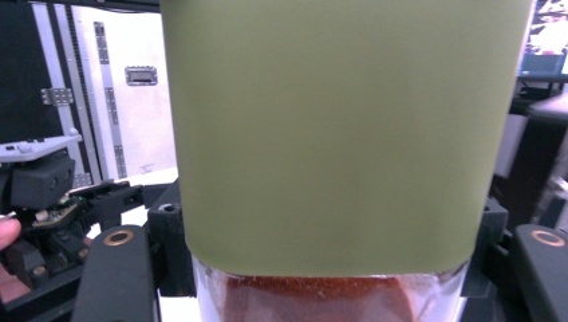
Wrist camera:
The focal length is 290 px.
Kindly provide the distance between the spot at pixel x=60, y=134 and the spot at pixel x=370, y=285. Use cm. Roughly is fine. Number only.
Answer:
174
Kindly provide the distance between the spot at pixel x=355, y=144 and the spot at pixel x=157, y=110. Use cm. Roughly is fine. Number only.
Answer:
182
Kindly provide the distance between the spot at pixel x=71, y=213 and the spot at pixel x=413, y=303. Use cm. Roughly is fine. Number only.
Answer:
26
